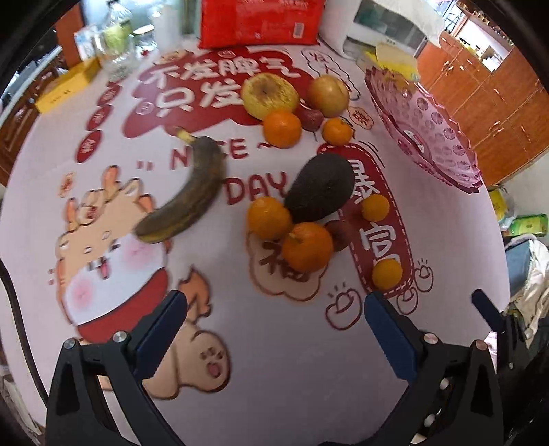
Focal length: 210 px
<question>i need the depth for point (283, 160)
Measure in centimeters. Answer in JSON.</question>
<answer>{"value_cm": 24.0}</answer>
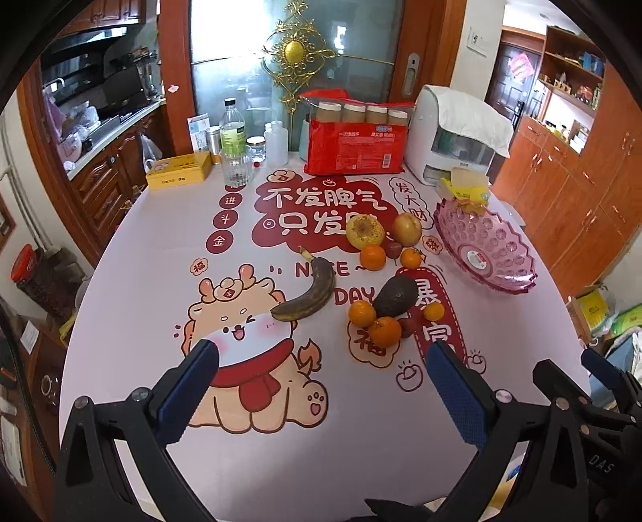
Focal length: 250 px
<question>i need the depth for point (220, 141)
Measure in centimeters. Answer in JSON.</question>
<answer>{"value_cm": 58.8}</answer>
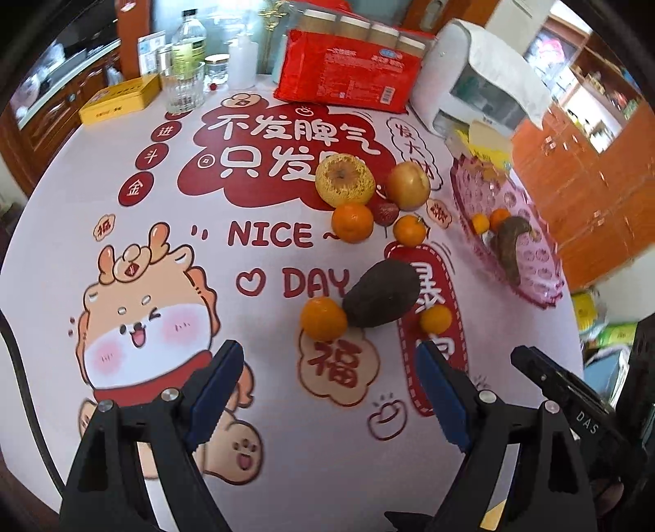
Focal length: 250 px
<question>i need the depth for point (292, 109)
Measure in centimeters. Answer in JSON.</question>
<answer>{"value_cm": 38.6}</answer>
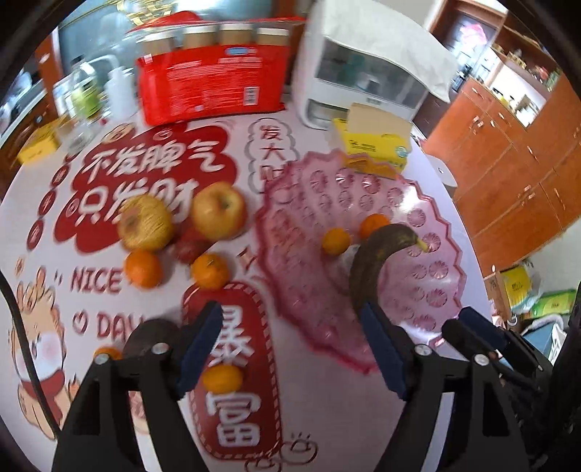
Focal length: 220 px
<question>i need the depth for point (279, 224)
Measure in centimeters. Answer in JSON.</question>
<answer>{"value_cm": 22.8}</answer>
